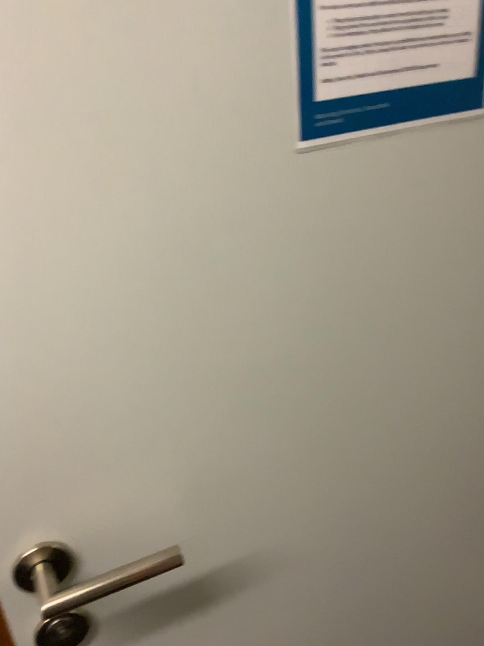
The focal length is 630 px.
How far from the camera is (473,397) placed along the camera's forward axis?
0.77m

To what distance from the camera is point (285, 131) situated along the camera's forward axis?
531mm

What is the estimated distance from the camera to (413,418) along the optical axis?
2.41ft

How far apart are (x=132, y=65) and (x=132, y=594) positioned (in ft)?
1.64

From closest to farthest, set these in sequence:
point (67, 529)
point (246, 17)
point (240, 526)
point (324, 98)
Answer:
point (246, 17), point (324, 98), point (67, 529), point (240, 526)

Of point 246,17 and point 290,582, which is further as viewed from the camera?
point 290,582

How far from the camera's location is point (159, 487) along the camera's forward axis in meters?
0.61

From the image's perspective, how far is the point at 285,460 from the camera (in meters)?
0.67

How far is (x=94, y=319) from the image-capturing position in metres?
0.52

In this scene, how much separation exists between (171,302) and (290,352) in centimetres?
14

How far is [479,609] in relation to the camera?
0.97m

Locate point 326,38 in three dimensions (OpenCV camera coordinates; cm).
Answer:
(7, -23, 52)

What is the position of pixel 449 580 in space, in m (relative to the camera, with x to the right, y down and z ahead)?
(0.30, 0.37, 0.90)

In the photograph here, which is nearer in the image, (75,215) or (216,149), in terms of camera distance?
(75,215)

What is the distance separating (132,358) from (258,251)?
0.47 ft

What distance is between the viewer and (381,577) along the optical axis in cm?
83

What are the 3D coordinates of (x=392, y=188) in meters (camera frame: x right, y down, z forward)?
(0.14, -0.13, 0.60)

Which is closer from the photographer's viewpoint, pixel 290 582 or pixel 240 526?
pixel 240 526

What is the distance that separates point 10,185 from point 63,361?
15 cm

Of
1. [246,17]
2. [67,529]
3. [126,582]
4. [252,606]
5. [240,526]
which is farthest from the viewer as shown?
[252,606]

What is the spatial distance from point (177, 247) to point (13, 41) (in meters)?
0.19

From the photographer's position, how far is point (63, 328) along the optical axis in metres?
0.51

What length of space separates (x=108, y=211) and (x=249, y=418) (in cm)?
25
